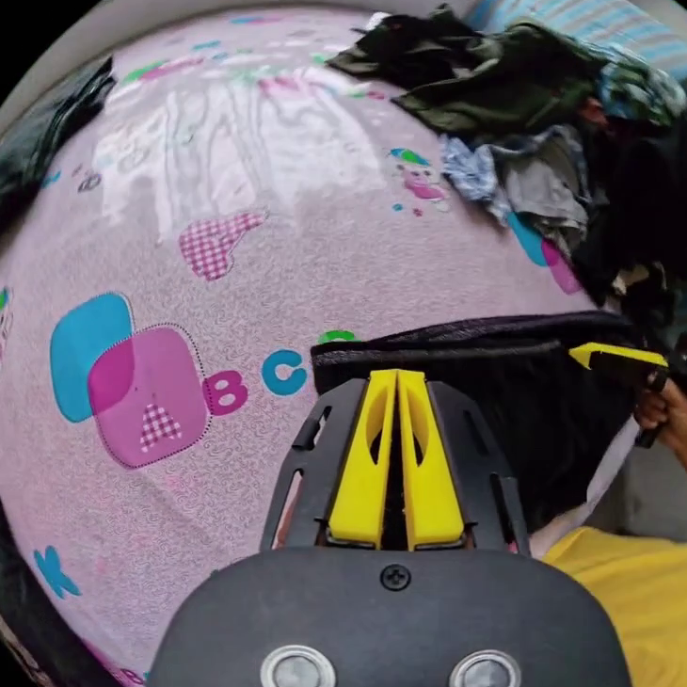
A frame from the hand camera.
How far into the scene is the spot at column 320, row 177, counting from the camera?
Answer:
34.3 cm
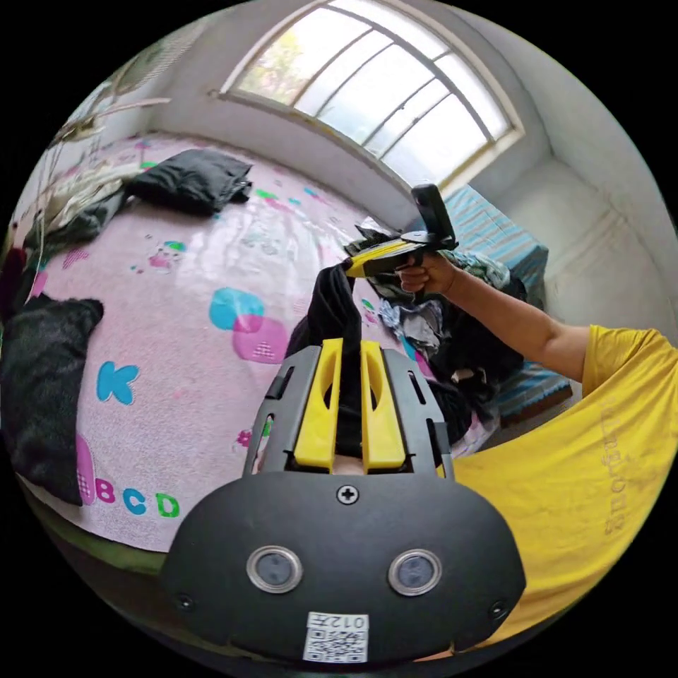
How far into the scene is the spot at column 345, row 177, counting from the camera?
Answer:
167.6 cm
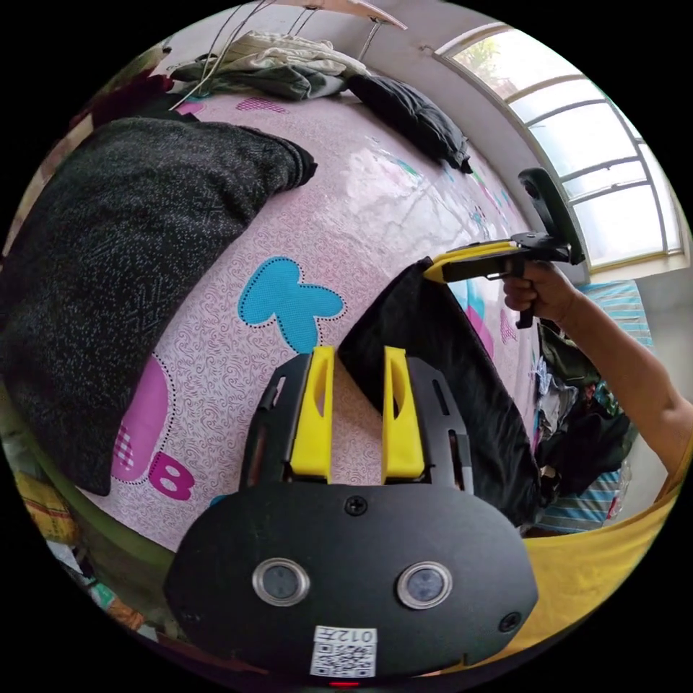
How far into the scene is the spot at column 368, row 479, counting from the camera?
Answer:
21.7 cm
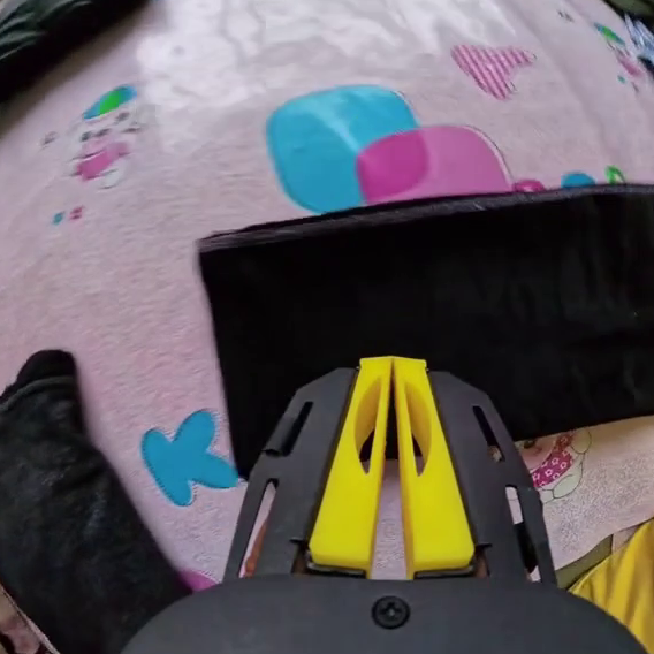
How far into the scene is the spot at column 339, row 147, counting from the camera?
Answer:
28.8 cm
